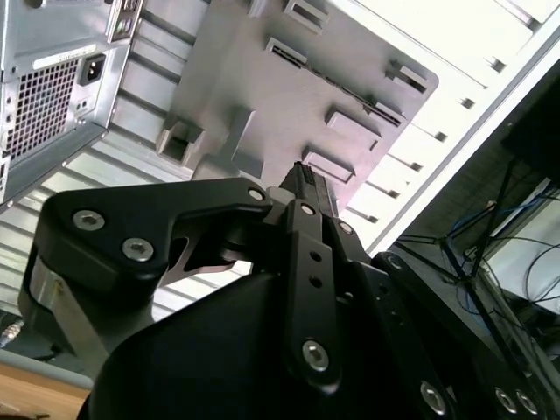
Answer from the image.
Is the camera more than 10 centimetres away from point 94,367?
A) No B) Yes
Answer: A) No
